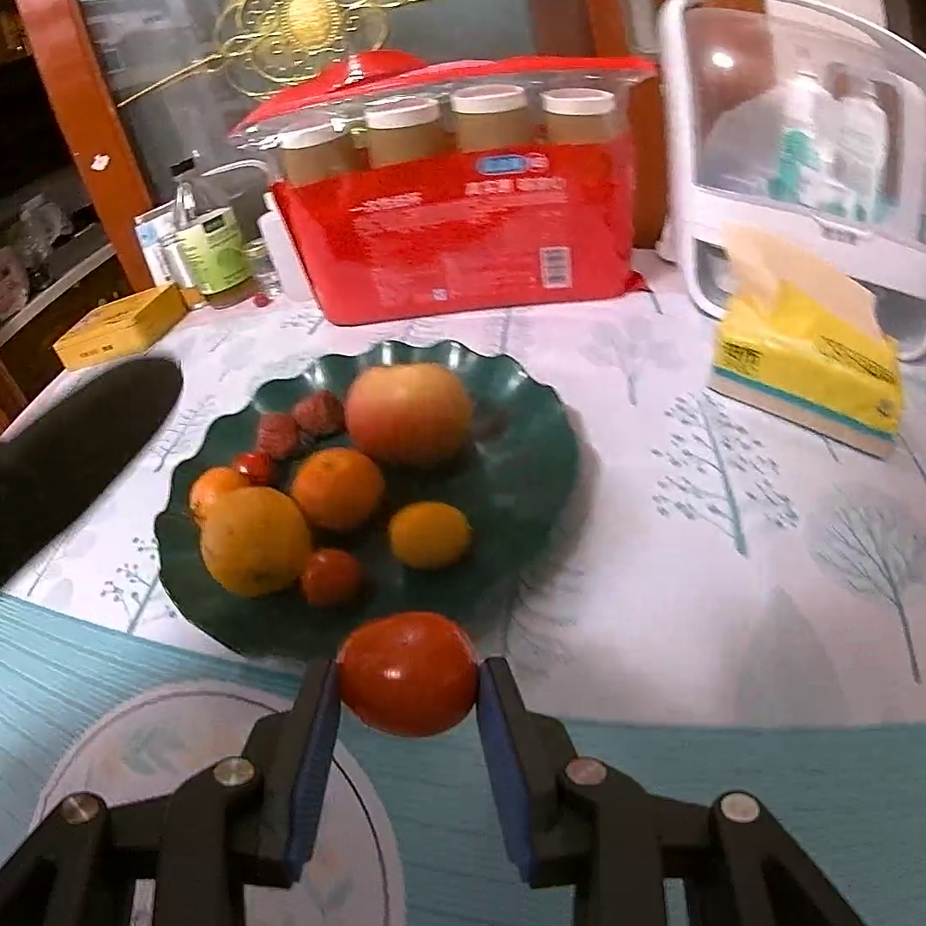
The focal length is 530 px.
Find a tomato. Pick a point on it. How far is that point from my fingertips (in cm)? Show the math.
Where the fingertips would meet: at (411, 679), depth ≈ 12.9 cm
Tomato: at (408, 674), depth ≈ 11.0 cm
Ahead = object depth − fingertip depth = 11.0 − 12.9 = -1.9 cm
Right of the fingertips ≈ -0.1 cm
Down from the fingertips ≈ -0.6 cm
Distance = √(ahead² + right² + down²) = √((-1.9)² + (-0.1)² + (-0.6)²) = 2.0 cm
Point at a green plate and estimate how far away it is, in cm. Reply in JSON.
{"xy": [543, 460], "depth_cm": 26.3}
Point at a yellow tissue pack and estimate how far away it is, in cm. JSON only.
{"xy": [805, 366], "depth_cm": 23.4}
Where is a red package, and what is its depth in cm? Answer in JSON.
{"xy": [457, 220], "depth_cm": 34.8}
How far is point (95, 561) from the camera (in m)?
0.318
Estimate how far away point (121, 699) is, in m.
0.241
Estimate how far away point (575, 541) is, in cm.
24.8
